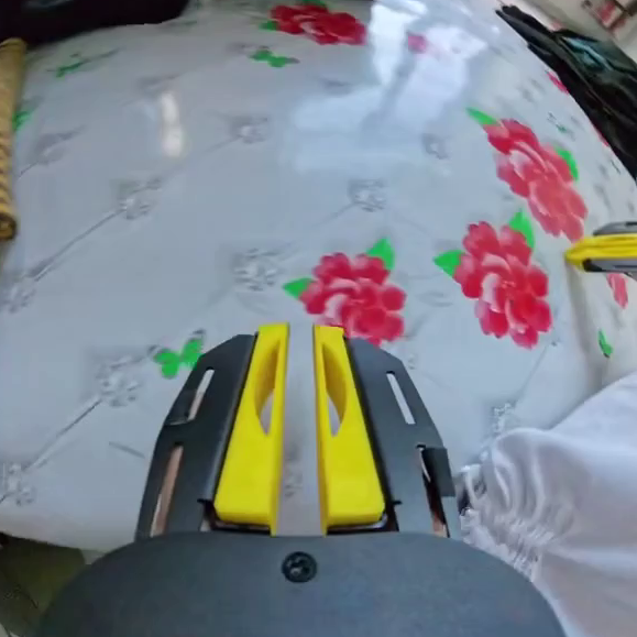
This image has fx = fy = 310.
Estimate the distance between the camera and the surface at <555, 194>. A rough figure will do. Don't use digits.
Thirty-nine centimetres.

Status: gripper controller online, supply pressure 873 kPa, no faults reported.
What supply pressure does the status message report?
The reported supply pressure is 873 kPa.

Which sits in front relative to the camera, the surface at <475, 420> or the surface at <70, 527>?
The surface at <70, 527>.

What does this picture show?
A gripper with yellow and dark grey jaws is held over a pale, shiny surface printed with red flowers and green leaves, with white gathered fabric and part of another yellow-tipped tool at the right.

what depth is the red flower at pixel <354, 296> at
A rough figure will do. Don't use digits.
Twenty-seven centimetres.

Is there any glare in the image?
Yes, bright reflections show on the glossy surface near the top.

